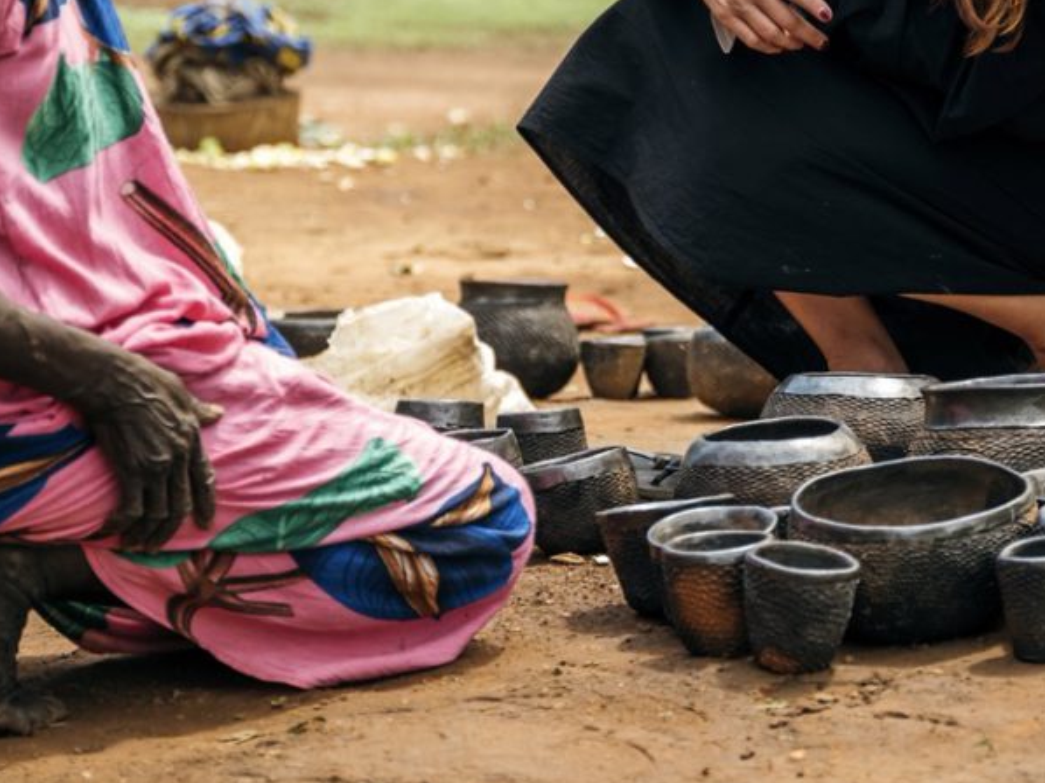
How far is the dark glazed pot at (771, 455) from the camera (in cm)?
310.5
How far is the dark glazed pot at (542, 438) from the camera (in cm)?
357.0
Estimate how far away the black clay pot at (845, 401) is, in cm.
337.1
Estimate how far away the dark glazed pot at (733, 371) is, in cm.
432.4
